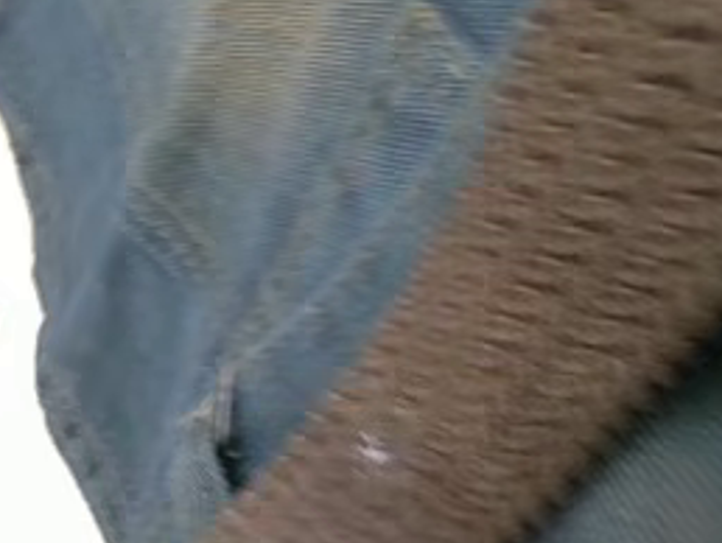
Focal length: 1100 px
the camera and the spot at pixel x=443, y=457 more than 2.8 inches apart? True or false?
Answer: true
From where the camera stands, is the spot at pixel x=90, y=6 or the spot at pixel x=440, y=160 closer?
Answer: The spot at pixel x=440, y=160.
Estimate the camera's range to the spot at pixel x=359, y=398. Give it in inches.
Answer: 4.9 inches from the camera.
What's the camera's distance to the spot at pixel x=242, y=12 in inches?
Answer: Around 8.1 inches.
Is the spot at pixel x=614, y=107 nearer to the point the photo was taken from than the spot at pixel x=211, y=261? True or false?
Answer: true
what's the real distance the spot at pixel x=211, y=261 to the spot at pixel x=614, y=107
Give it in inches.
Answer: I'd say 5.1 inches.
